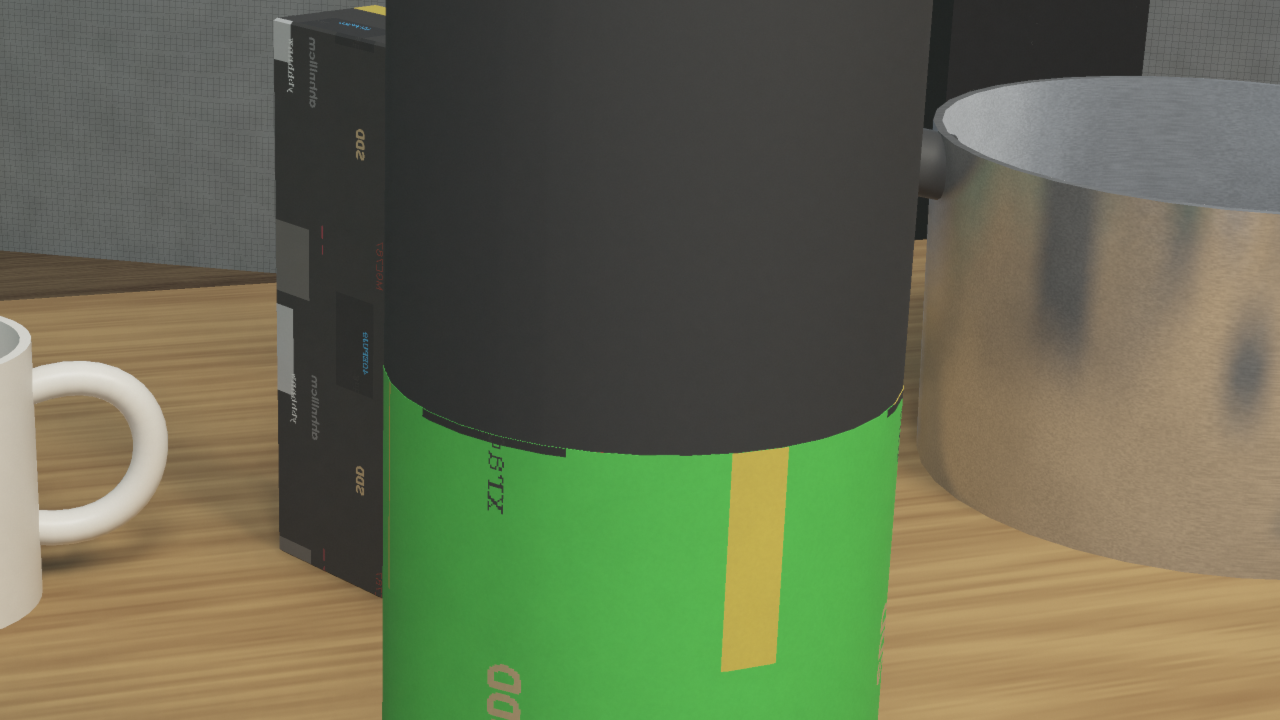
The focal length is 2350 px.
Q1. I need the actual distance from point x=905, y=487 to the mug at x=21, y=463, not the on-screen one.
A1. 0.290 metres

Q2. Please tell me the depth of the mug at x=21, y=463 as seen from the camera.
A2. 0.644 metres

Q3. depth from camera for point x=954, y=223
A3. 0.751 metres

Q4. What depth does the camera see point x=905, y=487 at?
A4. 0.776 metres

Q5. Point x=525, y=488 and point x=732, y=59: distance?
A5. 0.074 metres

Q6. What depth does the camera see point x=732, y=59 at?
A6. 0.340 metres

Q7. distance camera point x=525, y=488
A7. 0.363 metres

